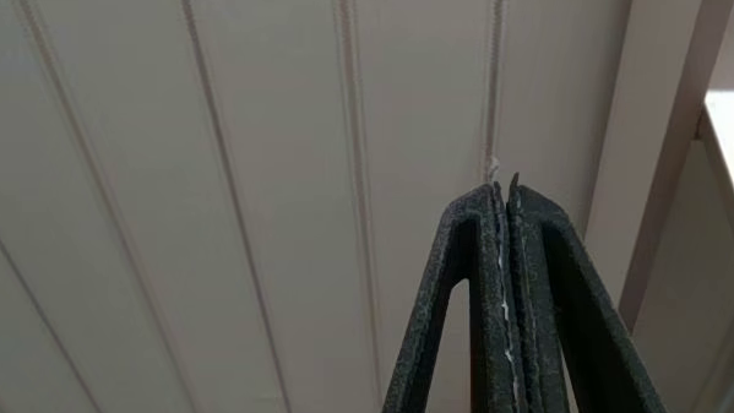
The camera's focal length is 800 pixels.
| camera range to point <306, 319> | 95.1cm |
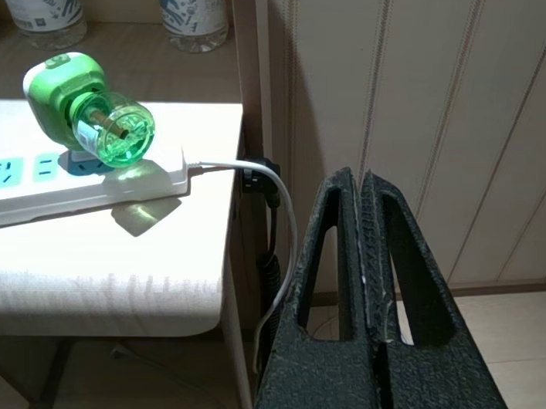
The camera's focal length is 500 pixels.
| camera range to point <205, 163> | 43.5cm |
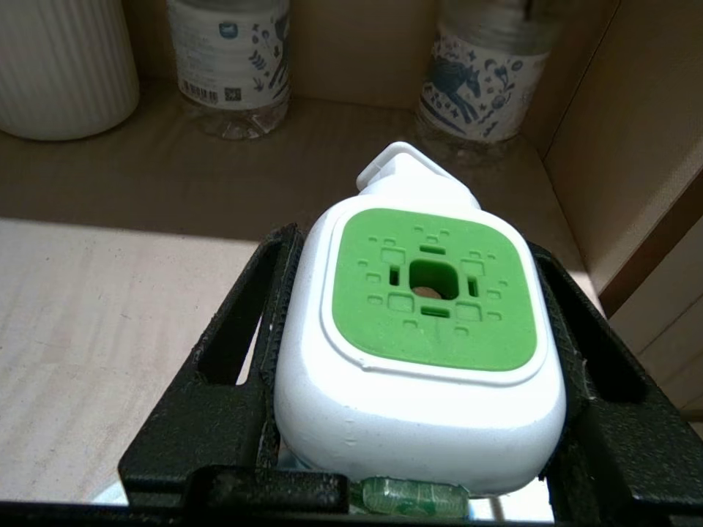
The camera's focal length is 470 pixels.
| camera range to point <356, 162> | 30.9cm |
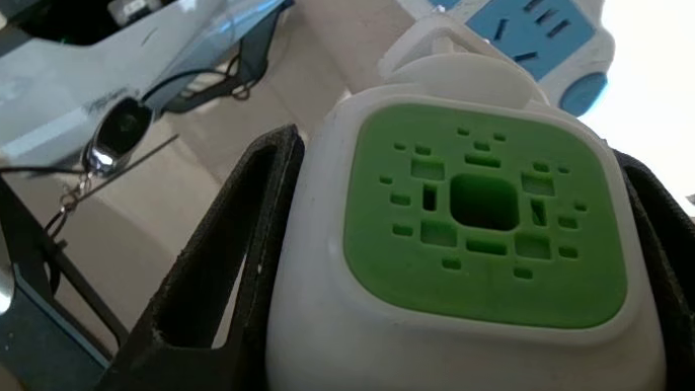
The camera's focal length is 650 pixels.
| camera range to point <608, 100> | 30.1cm |
